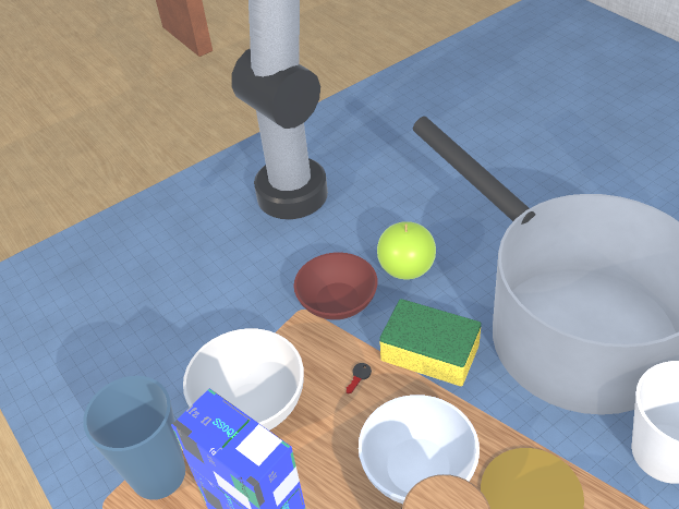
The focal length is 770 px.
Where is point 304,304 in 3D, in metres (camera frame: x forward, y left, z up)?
(0.841, 0.038, -0.055)

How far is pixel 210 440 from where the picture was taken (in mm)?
582

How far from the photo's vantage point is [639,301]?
2.780ft

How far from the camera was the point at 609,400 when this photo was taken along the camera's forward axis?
2.423ft

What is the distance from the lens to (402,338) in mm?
789

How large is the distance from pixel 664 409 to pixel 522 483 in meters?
0.154

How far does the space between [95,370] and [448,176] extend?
50.6 cm

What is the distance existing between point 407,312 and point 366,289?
3.07 inches

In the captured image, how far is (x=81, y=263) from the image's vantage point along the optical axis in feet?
3.134

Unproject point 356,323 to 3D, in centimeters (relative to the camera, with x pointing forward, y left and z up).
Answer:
(85.9, -2.0, -7.7)

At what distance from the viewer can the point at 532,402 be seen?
2.534 ft

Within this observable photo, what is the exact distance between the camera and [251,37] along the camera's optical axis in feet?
2.756

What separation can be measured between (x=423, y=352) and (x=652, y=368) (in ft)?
0.701

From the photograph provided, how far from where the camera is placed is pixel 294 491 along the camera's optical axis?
0.616 meters

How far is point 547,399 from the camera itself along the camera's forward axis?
768mm

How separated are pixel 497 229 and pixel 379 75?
0.373 meters

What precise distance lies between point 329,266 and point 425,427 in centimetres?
23.6

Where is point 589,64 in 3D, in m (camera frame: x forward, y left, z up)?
(1.172, -0.378, 0.287)
